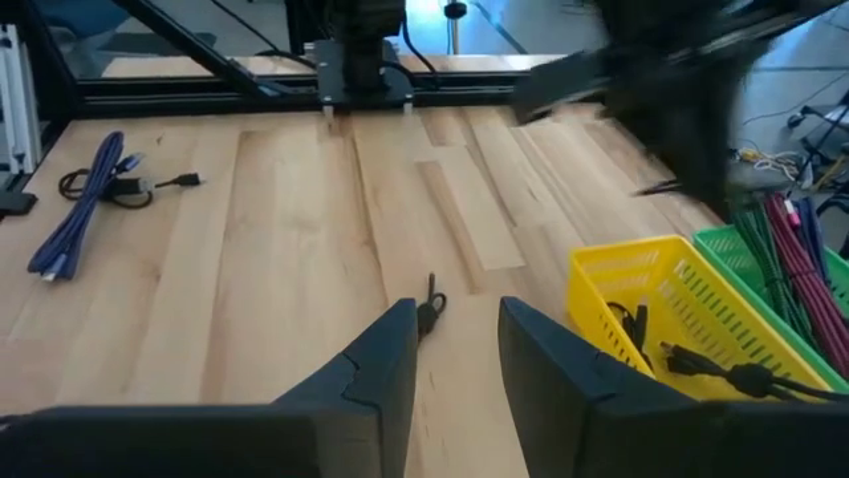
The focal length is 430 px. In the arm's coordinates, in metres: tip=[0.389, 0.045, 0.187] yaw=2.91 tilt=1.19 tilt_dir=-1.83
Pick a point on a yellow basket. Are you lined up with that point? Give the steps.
Yellow basket: pixel (665, 319)
Going straight down, the gripper lands: below the image
Gap right in the image ~ 0.213 m
Gap up in the image ~ 0.157 m
Image right, in the arm's axes = (cos(yaw), sin(yaw)) = (cos(2.91), sin(2.91)) = (-0.973, 0.230)
Image up, in the arm's axes = (-sin(yaw), cos(yaw)) = (-0.230, -0.973)
Move = gap right * image right + gap up * image up = 0.213 * (-0.973, 0.230) + 0.157 * (-0.230, -0.973) = (-0.243, -0.104) m
New position = tip + move = (0.389, 0.045) + (-0.243, -0.104) = (0.146, -0.059) m
Length of the move = sqrt((-0.243)**2 + (-0.104)**2) = 0.264 m
Lined up (within 0.02 m)? 0.264 >= 0.02, so no
